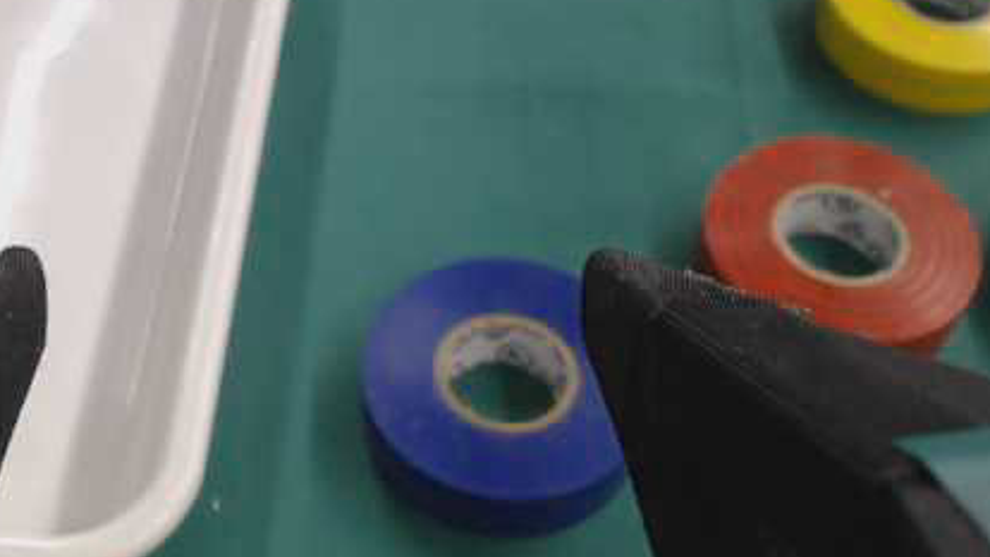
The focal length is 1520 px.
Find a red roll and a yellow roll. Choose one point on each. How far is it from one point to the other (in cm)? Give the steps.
Red roll: at (787, 194), depth ≈ 42.9 cm
Yellow roll: at (943, 17), depth ≈ 50.6 cm
Offset across the image ≈ 9.8 cm
Depth offset = 50.6 - 42.9 = 7.7 cm
Distance = √(offset across the image² + depth offset²) = √(9.8² + 7.7²) = 12.5 cm
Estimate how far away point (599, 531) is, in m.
0.38
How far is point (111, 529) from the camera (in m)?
0.34
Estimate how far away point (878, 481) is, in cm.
9.8
